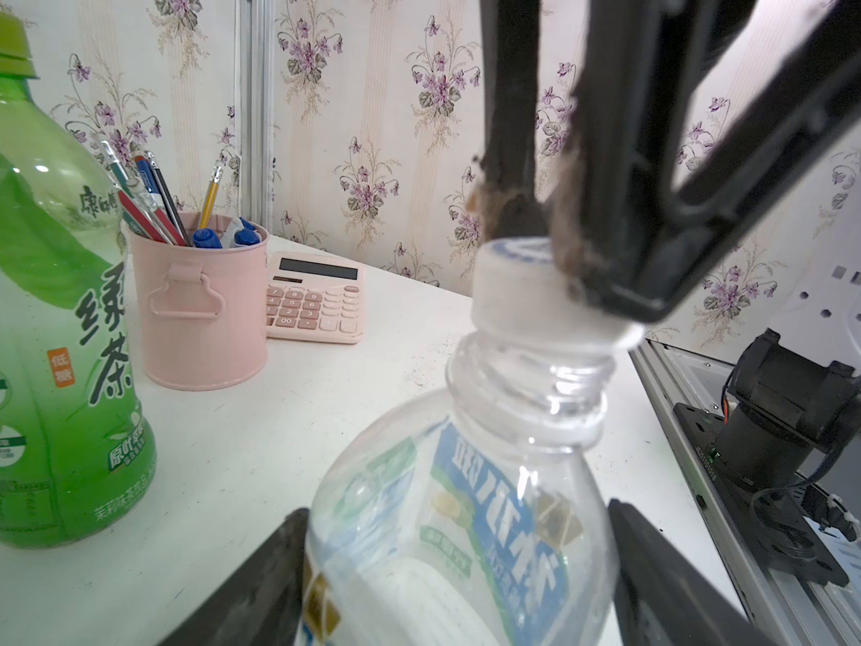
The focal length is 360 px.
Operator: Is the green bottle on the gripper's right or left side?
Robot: left
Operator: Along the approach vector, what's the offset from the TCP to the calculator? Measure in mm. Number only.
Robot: 370
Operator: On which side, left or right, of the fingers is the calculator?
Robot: left
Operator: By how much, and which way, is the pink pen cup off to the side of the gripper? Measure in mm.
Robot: left 192
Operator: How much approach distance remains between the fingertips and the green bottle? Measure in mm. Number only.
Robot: 61
